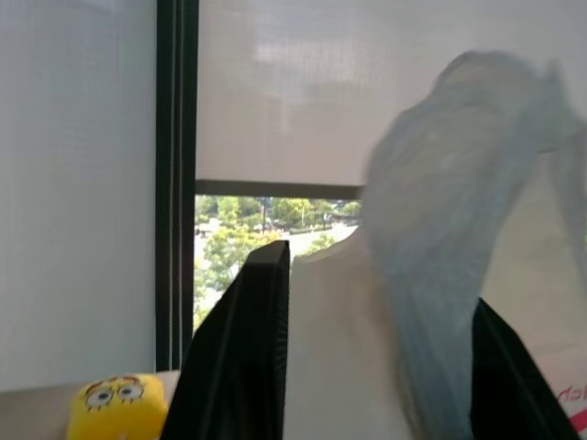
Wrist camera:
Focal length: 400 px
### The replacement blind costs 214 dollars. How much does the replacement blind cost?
The replacement blind costs 214 dollars.

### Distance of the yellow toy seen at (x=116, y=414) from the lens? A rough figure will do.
33 cm

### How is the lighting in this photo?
Backlit by daylight from behind

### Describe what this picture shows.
Two black gripper fingers are in front of a window with lowered blinds, with a crumpled pale bag-like item between them and a yellow object with a cartoon face at the lower left.

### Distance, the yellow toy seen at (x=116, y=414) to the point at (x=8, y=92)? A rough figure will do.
45 cm

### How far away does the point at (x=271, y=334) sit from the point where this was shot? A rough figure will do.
7 cm

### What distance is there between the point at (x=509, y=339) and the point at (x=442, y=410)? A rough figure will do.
2 cm

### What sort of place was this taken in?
It was taken indoors, next to a window with trees outside.

